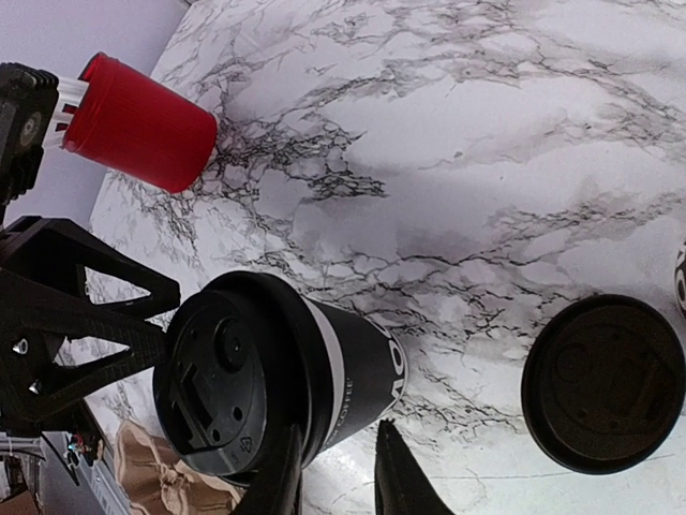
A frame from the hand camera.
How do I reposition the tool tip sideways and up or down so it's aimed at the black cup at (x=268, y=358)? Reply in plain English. About 2.1 cm left and 1.3 cm up.
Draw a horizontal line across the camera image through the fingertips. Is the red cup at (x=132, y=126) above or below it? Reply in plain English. The red cup at (x=132, y=126) appears above the fingertips in the camera image.
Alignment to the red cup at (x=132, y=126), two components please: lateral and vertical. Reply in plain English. Shift it 19.1 cm left and 6.5 cm up.
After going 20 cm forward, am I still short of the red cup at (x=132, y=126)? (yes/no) Yes.
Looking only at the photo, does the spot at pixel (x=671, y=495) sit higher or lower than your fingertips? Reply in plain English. The spot at pixel (x=671, y=495) is lower in the photo.
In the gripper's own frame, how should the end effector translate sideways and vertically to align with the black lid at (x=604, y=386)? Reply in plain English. Move 12.0 cm right and 2.2 cm down.
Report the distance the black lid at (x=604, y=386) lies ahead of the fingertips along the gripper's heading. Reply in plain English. 2.7 cm.
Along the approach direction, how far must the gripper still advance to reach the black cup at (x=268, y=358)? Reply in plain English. 2.0 cm along the approach axis.
